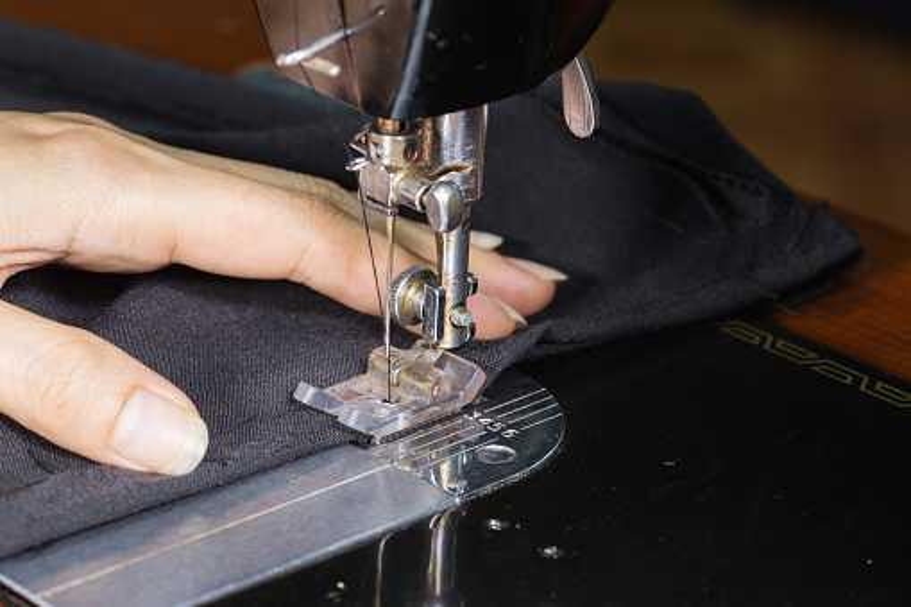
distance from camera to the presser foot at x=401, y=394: 36 cm.
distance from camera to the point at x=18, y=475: 34 cm.
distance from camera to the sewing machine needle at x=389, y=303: 35 cm.
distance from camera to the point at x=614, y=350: 40 cm.
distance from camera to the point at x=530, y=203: 45 cm.
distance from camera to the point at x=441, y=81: 33 cm.
